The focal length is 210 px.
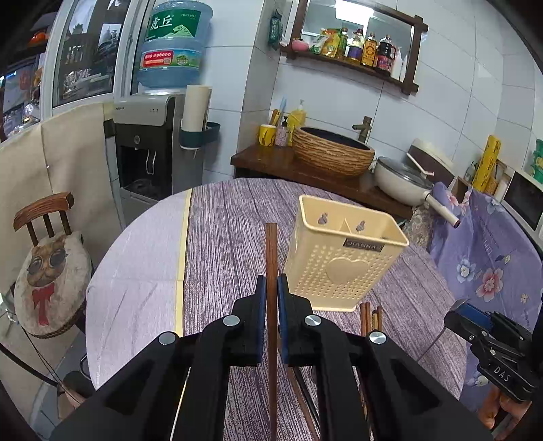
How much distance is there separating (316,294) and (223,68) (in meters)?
0.88

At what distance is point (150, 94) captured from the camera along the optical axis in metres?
0.55

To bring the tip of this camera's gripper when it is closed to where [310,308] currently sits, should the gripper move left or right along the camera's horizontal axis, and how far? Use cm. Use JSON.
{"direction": "right", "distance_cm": 1.8}

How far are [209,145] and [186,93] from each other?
32.8cm

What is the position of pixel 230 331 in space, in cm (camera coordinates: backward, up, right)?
(-7.2, -4.0, -1.6)

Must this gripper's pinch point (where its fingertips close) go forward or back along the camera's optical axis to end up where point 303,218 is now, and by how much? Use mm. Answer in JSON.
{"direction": "forward", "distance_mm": 85}

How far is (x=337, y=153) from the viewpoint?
0.72m

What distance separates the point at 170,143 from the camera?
2.056ft

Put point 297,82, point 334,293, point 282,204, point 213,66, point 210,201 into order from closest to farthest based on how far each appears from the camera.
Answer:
point 334,293 → point 210,201 → point 282,204 → point 213,66 → point 297,82

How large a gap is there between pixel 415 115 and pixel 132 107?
1378mm

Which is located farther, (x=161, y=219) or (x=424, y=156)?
(x=424, y=156)

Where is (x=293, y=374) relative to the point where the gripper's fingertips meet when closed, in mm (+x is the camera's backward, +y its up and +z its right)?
(-84, -149, 27)

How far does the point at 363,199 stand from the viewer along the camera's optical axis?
0.75 m

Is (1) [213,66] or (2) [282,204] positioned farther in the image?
(1) [213,66]

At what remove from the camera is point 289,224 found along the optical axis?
1.553 ft

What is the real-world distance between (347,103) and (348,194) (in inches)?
23.38

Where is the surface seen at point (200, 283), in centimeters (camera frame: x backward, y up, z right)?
(-29.9, -8.6, -11.0)

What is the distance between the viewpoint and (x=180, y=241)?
36.6 cm

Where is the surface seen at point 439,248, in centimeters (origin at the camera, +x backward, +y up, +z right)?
(-65.0, -8.5, 69.0)

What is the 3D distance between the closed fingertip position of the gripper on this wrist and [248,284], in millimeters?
201

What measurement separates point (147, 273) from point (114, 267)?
6.7 centimetres

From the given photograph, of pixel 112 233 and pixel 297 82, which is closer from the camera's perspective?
pixel 112 233

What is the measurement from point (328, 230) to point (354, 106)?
1.07 m

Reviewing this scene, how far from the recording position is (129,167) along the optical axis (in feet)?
2.37

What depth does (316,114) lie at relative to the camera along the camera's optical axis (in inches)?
40.36

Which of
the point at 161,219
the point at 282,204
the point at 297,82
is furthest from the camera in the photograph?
the point at 297,82

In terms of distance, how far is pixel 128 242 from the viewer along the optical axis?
328 mm
